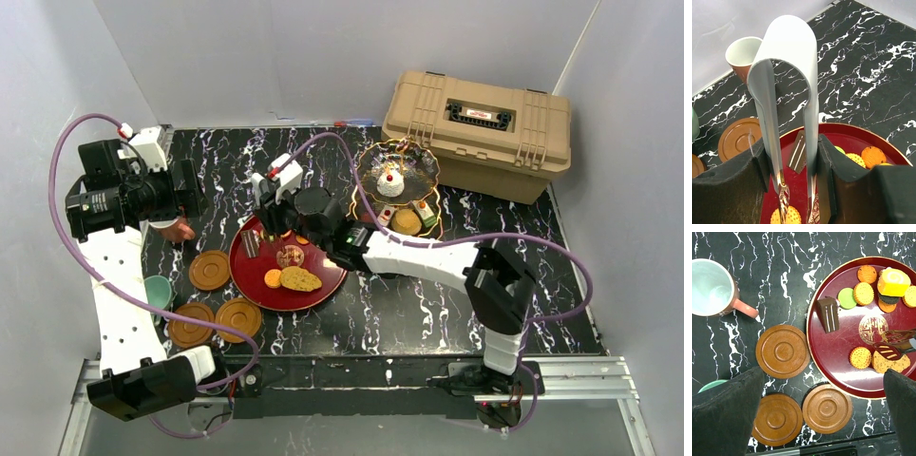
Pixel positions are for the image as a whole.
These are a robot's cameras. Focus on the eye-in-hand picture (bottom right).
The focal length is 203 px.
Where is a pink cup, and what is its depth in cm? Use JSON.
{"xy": [704, 287], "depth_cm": 34.6}
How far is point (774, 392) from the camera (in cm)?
41.8
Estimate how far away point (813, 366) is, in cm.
43.0
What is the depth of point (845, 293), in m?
0.42
